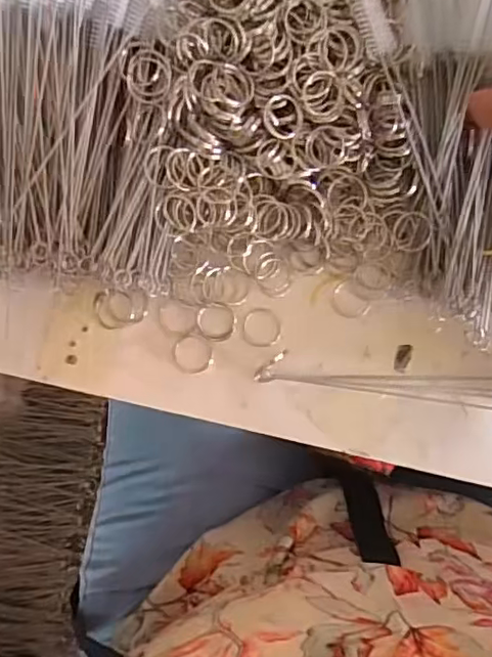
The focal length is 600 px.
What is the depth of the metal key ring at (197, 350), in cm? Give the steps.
Opposite edges: (170, 353), (213, 353)
Real size ~ 2.7 cm
Apparent size = 213 - 170 = 43 px
Depth = focal length * real size / apparent size = 600 * 2.7 / 43 = 37.7 cm
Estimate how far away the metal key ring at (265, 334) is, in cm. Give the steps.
Opposite edges: (240, 327), (281, 327)
Real size ~ 2.6 cm
Apparent size = 281 - 240 = 41 px
Depth = focal length * real size / apparent size = 600 * 2.6 / 41 = 38.0 cm
